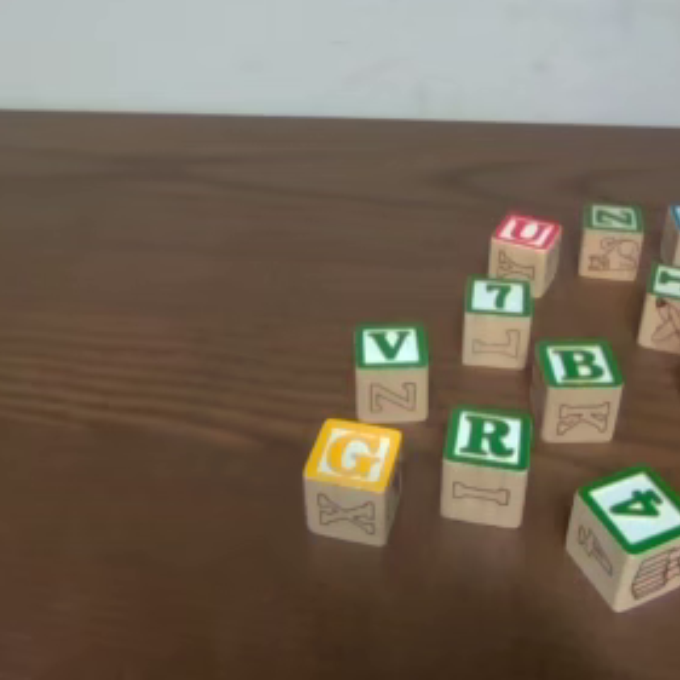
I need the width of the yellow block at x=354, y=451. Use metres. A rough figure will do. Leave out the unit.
0.03
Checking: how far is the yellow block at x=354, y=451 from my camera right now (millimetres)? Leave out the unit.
285
